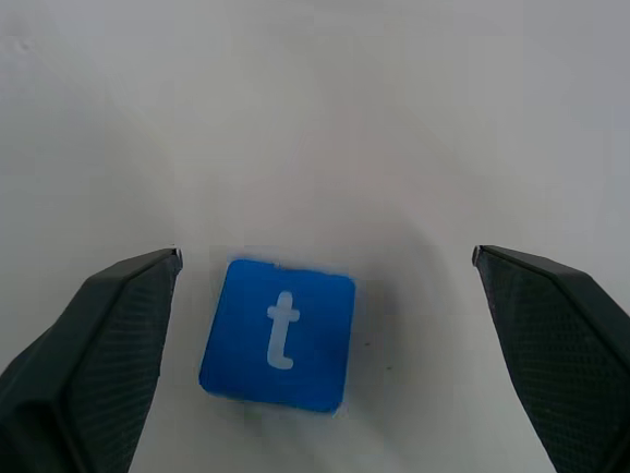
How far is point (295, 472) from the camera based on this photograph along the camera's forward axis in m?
0.092

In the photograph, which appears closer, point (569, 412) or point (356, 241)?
point (569, 412)

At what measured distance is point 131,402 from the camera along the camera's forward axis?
0.237 ft

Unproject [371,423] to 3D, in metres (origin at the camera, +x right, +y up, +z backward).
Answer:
(0.013, -0.042, -0.098)

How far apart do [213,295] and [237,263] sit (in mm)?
10

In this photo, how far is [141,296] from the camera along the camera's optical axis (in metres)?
0.078

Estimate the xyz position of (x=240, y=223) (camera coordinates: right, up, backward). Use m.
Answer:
(-0.020, 0.003, -0.116)

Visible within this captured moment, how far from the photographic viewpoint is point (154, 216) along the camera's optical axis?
114 mm

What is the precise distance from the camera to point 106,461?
2.57 inches

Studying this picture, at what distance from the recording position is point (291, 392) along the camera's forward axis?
0.092 meters

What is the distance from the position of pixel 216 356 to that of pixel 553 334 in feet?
0.218

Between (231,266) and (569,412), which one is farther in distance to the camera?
(231,266)

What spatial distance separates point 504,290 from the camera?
0.299 feet

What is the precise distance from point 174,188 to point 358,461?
0.083m

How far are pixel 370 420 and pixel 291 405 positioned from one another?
0.064ft

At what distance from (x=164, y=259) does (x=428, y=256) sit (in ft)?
0.218

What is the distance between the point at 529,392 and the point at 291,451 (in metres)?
0.051

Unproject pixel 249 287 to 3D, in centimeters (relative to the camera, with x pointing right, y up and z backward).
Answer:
(-1.6, -1.2, -10.3)

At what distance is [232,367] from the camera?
0.308 feet

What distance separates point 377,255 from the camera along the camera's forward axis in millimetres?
114

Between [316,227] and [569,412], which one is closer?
[569,412]
